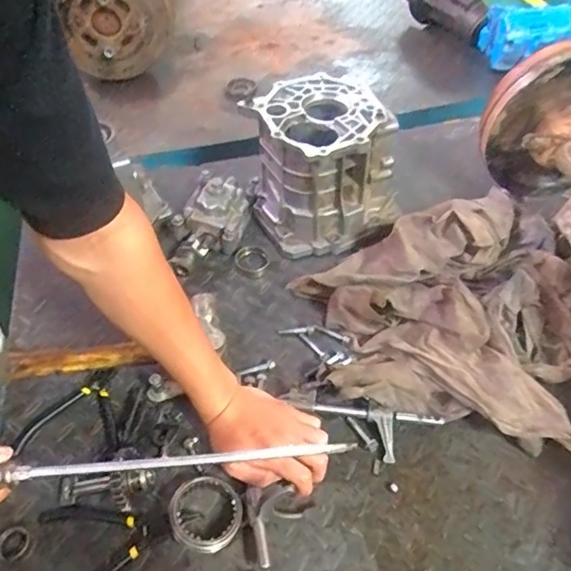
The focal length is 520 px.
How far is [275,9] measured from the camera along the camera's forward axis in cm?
142.8

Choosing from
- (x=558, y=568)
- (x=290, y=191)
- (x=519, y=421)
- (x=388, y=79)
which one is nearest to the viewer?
(x=558, y=568)

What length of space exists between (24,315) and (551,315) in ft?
2.279

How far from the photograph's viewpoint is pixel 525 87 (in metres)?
0.742

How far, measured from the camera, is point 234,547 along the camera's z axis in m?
0.529

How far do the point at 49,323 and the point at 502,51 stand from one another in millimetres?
997

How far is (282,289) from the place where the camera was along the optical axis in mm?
753

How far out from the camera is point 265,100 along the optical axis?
29.19 inches

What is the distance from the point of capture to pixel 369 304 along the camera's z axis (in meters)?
0.637

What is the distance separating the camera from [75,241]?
0.403 meters

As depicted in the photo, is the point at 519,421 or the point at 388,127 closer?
the point at 519,421

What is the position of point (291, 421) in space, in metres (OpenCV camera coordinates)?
(0.007, 0.148, 0.568)

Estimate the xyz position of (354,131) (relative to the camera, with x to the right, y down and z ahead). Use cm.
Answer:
(9.4, -21.0, 71.3)

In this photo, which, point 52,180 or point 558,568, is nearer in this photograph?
point 52,180

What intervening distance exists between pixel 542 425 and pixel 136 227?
47.2 cm

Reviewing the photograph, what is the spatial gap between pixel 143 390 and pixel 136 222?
28.4 centimetres

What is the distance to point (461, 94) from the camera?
3.572 feet

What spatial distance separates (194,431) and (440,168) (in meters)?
0.638

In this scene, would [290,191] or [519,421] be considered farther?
[290,191]

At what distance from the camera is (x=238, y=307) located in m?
0.744

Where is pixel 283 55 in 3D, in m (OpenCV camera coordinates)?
(-0.006, -0.538, 1.224)

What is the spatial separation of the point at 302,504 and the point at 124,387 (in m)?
0.258

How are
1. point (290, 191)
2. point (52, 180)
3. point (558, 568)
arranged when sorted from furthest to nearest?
point (290, 191)
point (558, 568)
point (52, 180)
